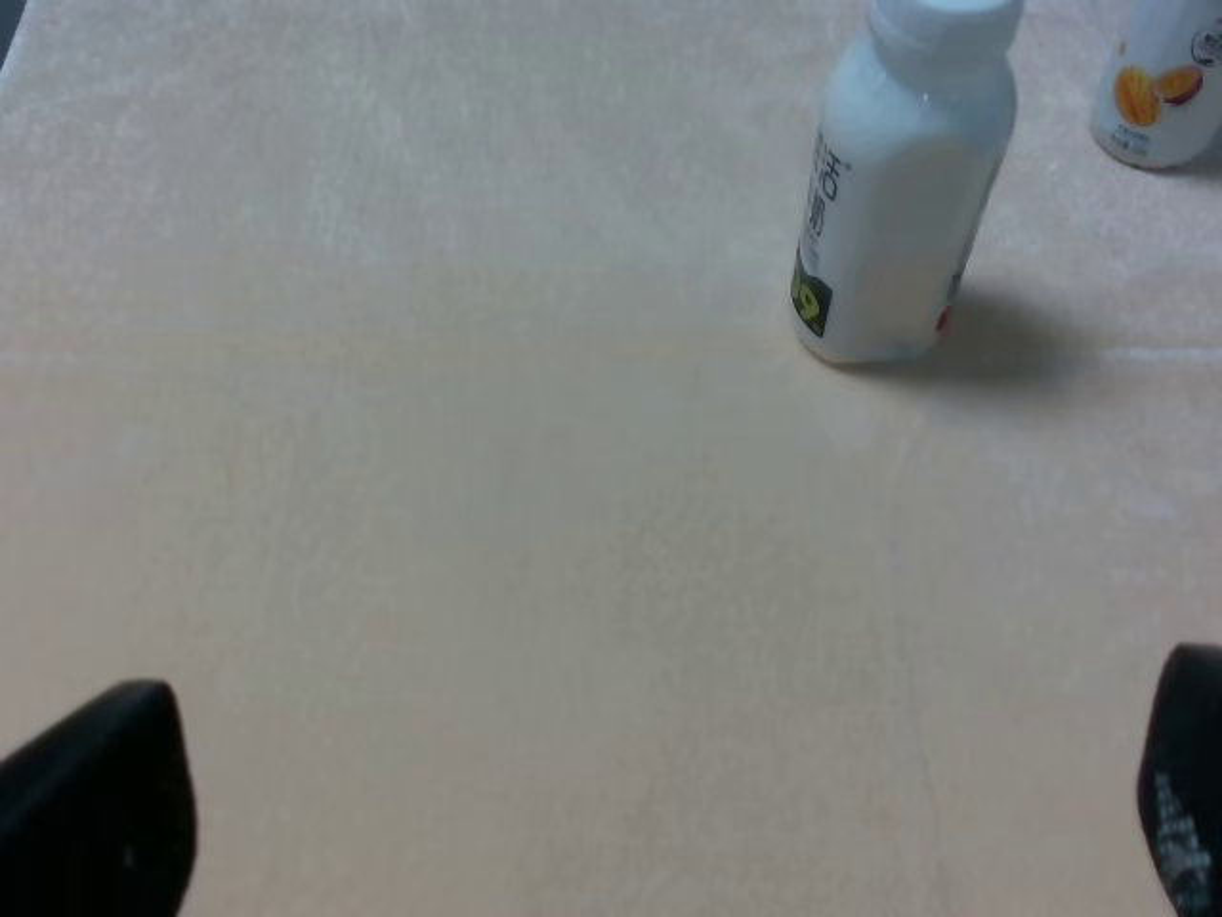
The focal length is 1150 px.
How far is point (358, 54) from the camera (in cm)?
50.8
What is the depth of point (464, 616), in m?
0.360
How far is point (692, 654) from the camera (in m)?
0.353
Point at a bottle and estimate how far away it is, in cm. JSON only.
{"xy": [898, 191], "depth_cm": 34.7}
